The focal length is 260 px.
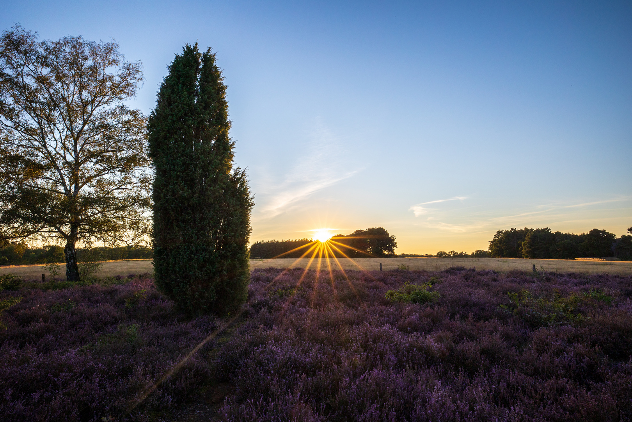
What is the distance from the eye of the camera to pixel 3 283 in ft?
37.6

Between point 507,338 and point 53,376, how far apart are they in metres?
8.10

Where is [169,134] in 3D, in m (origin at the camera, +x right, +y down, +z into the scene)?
(-4.65, -2.44, 8.16)

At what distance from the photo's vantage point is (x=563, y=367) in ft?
13.0

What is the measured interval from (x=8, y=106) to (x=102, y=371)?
17.4m

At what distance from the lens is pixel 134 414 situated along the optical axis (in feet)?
10.2

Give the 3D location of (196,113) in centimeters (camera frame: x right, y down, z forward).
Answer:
(-389, -315, 834)

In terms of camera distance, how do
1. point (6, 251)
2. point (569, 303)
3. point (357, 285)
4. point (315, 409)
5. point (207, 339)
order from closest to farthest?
1. point (315, 409)
2. point (207, 339)
3. point (569, 303)
4. point (357, 285)
5. point (6, 251)

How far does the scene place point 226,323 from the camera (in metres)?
7.41

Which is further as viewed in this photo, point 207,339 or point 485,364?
point 207,339

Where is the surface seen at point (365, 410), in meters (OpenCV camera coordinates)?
(0.57, 2.31, 2.98)

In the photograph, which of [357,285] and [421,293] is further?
[357,285]

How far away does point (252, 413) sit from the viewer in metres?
2.84

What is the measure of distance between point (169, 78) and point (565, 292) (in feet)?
55.7

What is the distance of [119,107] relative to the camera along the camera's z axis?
51.2 feet

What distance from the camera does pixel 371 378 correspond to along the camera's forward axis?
11.6 feet

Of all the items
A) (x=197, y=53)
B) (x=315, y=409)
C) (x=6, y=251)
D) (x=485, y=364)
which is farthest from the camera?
(x=6, y=251)

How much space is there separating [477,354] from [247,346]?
4.00 m

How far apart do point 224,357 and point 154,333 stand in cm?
225

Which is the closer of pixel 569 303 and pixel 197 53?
pixel 569 303

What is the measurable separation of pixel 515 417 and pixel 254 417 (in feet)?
9.15

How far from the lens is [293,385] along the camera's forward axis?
347 cm

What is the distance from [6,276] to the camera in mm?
11859
